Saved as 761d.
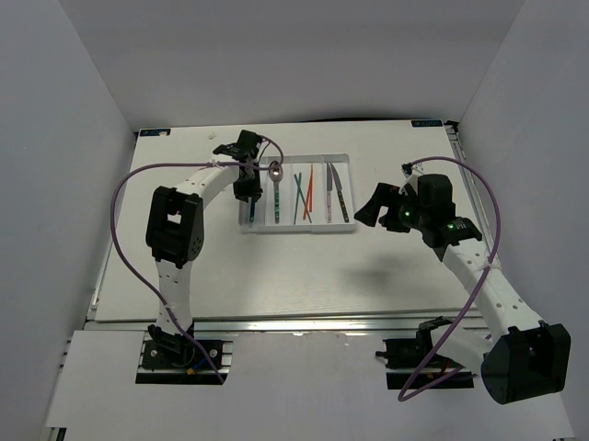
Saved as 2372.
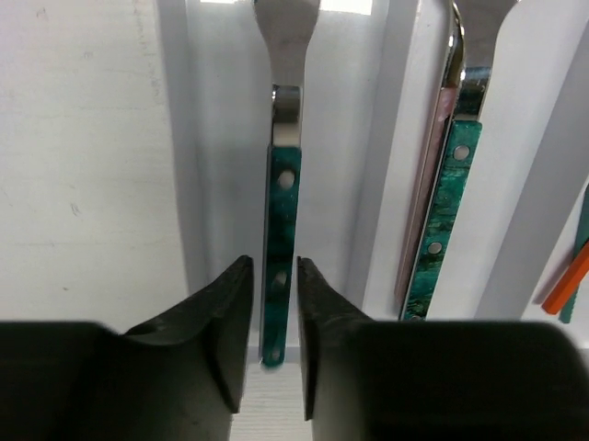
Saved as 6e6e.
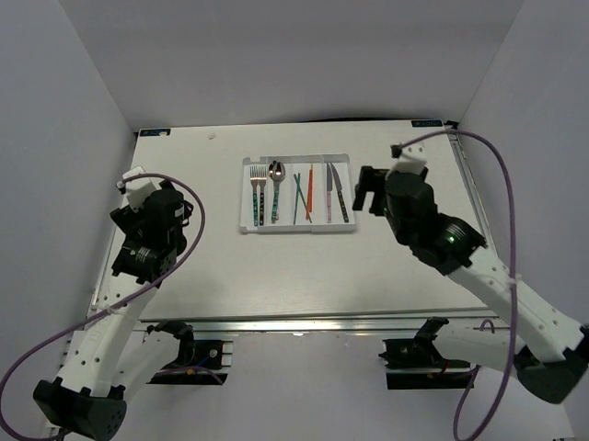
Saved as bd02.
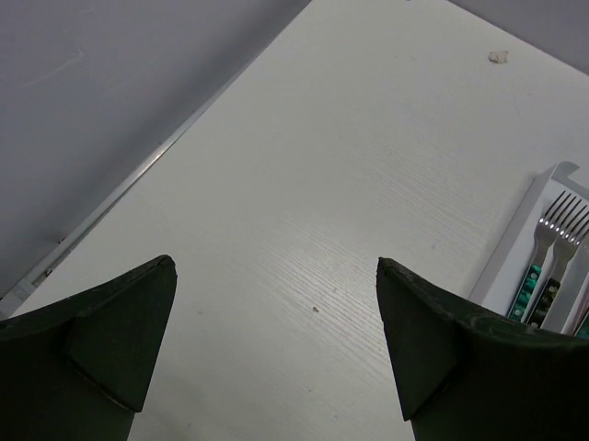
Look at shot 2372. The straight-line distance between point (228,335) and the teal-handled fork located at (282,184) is 6.4 cm.
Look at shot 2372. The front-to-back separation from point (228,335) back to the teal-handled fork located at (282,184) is 4.2 cm.
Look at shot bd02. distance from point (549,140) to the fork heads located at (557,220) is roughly 11.4 cm
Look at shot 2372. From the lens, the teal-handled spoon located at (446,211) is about 15.8 cm away.
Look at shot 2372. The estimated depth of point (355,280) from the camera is 19.7 cm.
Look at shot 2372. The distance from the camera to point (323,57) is 14.2 cm.
